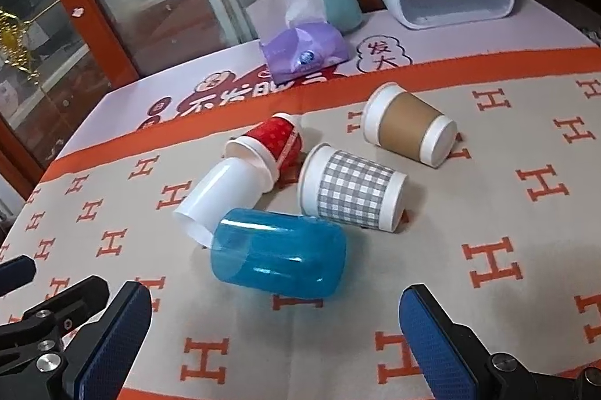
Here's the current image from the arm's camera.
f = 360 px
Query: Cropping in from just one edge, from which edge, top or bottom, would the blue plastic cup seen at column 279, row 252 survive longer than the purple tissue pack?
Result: Top
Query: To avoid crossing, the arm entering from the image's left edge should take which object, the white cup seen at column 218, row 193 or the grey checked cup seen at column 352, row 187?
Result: The white cup
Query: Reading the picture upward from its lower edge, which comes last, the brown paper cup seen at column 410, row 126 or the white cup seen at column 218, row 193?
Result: The brown paper cup
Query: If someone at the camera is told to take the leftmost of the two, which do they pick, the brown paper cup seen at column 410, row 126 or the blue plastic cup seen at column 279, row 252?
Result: The blue plastic cup
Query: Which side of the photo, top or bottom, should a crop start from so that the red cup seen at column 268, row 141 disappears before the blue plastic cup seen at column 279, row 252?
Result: Top
